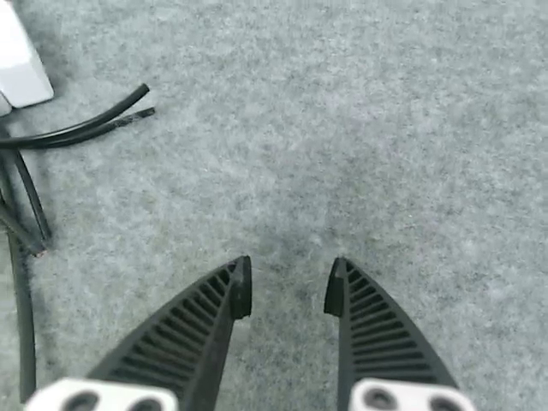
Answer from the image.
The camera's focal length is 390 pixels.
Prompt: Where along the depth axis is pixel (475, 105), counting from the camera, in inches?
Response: ~8.8 in.

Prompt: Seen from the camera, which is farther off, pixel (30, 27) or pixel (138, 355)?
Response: Pixel (30, 27).

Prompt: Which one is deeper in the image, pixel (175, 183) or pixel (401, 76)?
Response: Pixel (401, 76).

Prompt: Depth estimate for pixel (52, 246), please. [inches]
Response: ~6.8 in.

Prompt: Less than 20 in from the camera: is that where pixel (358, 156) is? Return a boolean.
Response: True

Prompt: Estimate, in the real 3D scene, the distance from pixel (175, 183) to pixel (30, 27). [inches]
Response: ~5.1 in.

